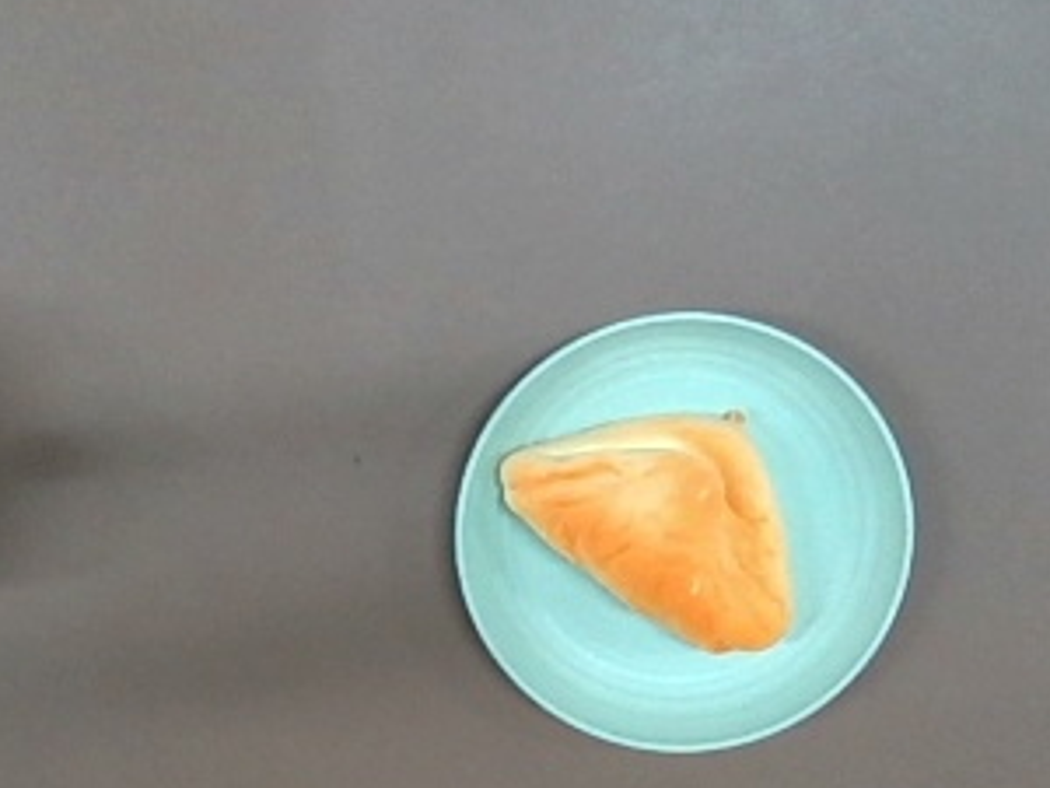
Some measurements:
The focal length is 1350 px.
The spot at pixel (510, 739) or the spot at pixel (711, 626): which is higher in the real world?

The spot at pixel (711, 626)

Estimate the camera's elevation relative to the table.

23.6 inches

